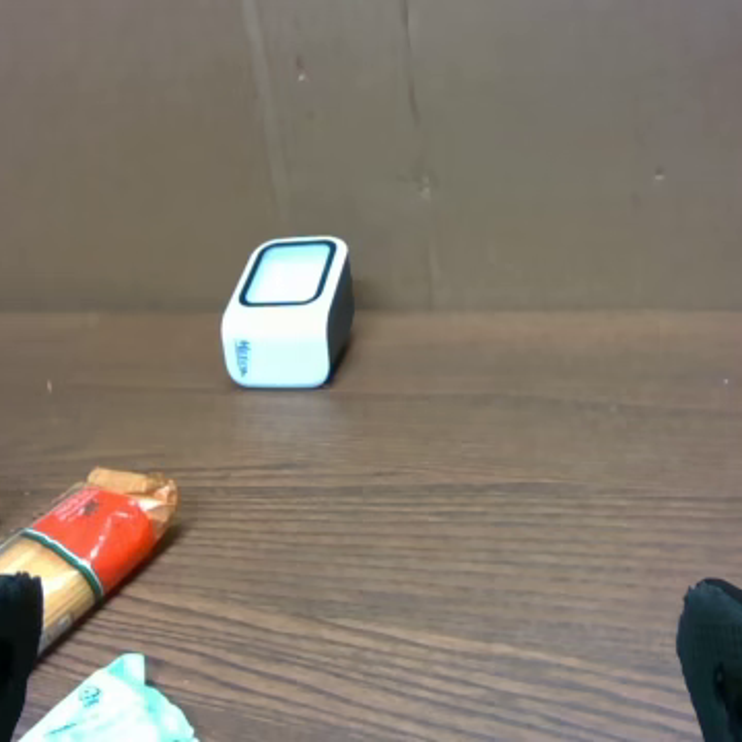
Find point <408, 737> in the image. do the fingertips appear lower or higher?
higher
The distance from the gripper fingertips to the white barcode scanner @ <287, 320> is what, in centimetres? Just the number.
43.4
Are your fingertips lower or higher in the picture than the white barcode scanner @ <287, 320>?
lower
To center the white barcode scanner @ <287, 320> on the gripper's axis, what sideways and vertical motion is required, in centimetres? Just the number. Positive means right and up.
(-5.7, -11.1)
